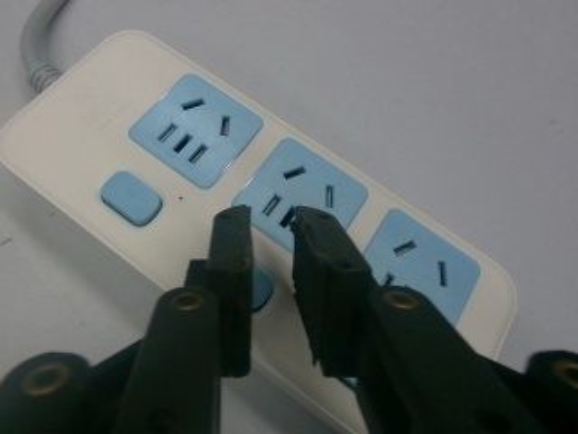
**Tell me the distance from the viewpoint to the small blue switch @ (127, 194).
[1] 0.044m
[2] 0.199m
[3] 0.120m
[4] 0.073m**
3

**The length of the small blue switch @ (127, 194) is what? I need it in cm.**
1.8cm

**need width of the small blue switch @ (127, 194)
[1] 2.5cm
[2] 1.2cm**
2

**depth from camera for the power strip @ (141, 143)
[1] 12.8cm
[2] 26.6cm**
1

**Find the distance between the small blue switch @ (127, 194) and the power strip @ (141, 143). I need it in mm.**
19mm

